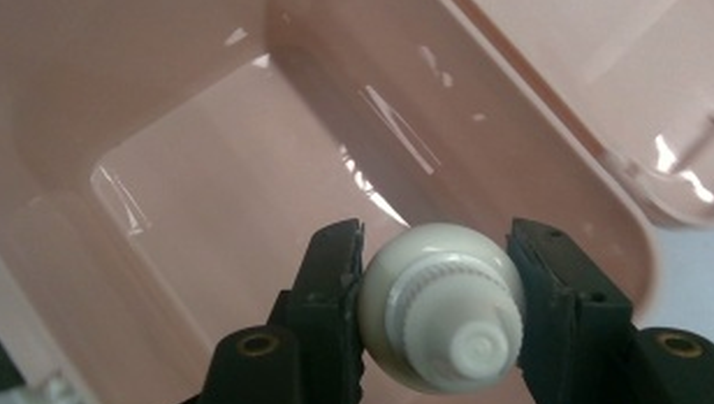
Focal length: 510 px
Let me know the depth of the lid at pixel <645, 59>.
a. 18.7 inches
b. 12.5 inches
b
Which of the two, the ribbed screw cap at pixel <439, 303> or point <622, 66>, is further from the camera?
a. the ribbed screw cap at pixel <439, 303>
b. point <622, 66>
b
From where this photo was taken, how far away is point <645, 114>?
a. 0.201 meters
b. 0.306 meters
b
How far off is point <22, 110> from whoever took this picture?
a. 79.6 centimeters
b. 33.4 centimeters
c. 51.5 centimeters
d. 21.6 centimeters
d
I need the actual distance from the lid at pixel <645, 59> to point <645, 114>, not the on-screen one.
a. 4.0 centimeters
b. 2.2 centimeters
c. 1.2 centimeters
a
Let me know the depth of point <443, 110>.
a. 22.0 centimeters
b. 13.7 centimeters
a
